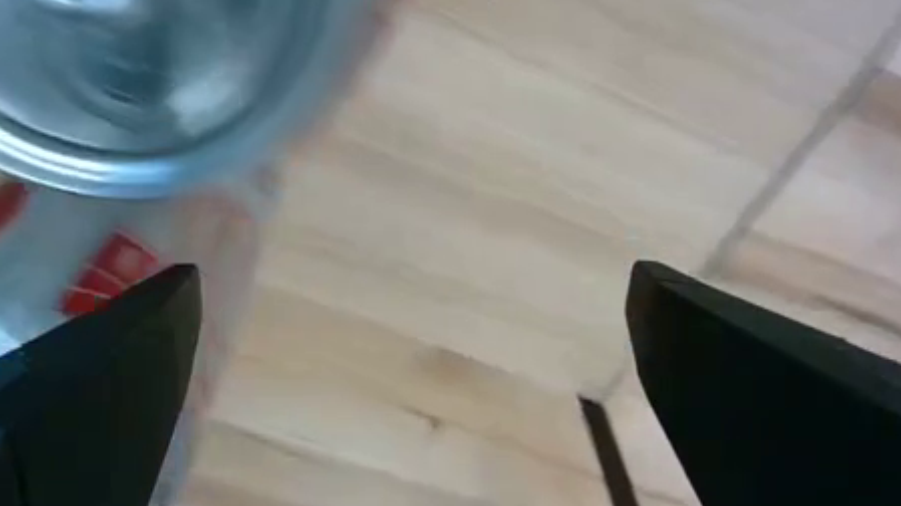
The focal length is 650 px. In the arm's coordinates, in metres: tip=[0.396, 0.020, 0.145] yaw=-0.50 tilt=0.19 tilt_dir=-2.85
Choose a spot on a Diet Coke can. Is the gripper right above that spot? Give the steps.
Diet Coke can: pixel (69, 13)
Going straight down, the gripper lands at: (445, 97)
Error right in the picture ≈ -0.103 m
Error up in the picture ≈ 0.027 m
Picture right, in the arm's axes = (cos(yaw), sin(yaw)) = (cos(-0.50), sin(-0.50)) = (0.878, -0.479)
Picture up, in the arm's axes = (-sin(yaw), cos(yaw)) = (0.479, 0.878)
Move = error right * picture right + error up * picture up = -0.103 * (0.878, -0.479) + 0.027 * (0.479, 0.878) = (-0.078, 0.073) m
Goal = tip + move = (0.396, 0.020) + (-0.078, 0.073) = (0.318, 0.093) m
Distance to move = sqrt((-0.078)^2 + 0.073^2) = 0.107 m
Lined up (within 0.02 m)? 0.107 >= 0.02, so no
